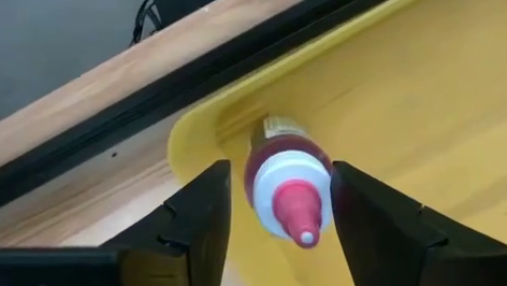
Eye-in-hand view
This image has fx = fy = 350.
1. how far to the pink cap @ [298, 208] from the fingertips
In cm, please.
1.6 cm
